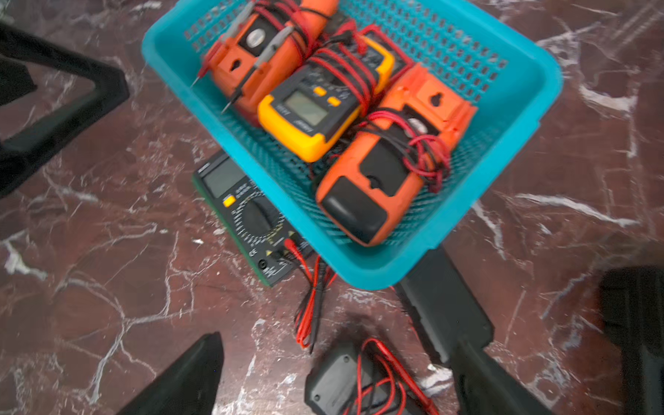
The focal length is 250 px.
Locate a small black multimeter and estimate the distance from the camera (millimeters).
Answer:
(340, 384), 232 millimeters

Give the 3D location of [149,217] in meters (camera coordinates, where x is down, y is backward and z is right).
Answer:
(0.013, -0.329, -0.241)

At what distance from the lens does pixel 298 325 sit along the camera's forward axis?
0.26 metres

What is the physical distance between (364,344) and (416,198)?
145mm

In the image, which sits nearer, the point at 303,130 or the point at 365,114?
the point at 303,130

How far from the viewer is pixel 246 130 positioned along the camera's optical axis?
1.058 ft

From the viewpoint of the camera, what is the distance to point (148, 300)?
30.2cm

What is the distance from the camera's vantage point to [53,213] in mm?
341

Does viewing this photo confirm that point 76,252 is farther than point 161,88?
No

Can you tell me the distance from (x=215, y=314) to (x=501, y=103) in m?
0.39

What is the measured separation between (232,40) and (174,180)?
18.4cm

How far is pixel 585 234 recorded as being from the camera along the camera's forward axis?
285mm

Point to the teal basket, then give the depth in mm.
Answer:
[368,277], 189 mm

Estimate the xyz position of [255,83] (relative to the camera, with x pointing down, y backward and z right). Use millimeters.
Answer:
(-128, -275, -84)

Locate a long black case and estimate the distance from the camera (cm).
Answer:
[444, 312], 23.1 cm

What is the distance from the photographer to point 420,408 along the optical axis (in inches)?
9.55

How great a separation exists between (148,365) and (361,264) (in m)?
0.27

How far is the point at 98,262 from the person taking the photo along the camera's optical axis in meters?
0.32

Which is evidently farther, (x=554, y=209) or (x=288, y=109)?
(x=554, y=209)

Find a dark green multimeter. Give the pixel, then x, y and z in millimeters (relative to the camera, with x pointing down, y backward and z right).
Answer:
(248,215), at (9, -291, -97)

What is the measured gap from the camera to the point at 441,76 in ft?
0.98
